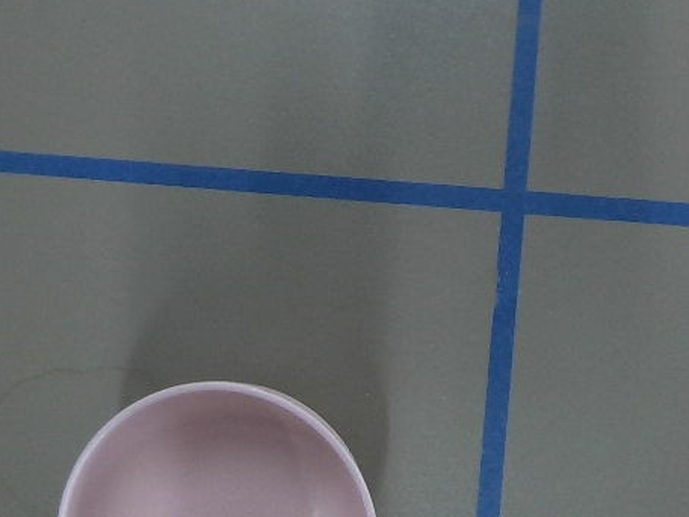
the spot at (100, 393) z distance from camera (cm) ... 32.3
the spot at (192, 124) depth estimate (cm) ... 31.7
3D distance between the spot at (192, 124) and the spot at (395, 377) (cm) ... 14.6
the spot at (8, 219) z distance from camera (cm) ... 32.6
